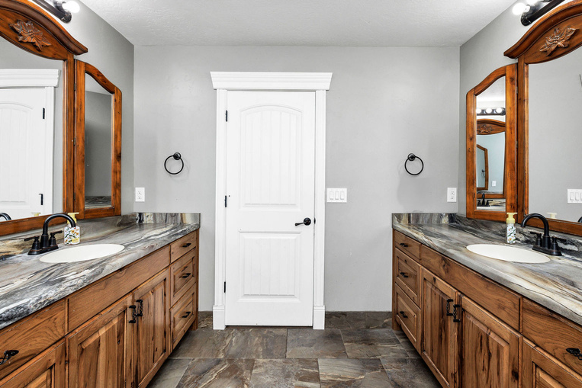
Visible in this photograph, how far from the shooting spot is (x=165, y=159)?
2.74 metres

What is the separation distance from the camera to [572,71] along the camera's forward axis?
5.11ft

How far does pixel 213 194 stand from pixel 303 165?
32.3 inches

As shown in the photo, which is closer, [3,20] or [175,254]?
[3,20]

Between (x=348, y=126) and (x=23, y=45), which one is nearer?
(x=23, y=45)

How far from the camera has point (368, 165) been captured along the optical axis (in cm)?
269

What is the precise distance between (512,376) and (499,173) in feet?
4.62

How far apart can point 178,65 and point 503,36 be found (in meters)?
2.53

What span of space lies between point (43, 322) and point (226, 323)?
5.85 feet

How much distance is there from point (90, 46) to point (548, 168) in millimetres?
3054

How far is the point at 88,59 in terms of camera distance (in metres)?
2.19

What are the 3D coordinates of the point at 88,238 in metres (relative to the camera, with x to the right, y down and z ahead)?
(-1.23, 0.27, 1.98)

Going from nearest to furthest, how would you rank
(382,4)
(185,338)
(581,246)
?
(581,246)
(382,4)
(185,338)

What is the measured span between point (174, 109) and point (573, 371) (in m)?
2.88

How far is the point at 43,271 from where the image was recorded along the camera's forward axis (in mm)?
1272

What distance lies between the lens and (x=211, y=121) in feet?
8.89

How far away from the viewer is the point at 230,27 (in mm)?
2359

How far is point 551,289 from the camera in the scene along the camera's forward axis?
1.06m

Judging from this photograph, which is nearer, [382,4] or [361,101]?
[382,4]

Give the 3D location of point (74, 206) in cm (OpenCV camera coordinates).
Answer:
(-139, 8, 208)

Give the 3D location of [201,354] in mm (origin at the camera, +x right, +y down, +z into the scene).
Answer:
(-637, 1151, 2334)

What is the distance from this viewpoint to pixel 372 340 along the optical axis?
8.15ft

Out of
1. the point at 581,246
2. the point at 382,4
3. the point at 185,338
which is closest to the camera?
the point at 581,246
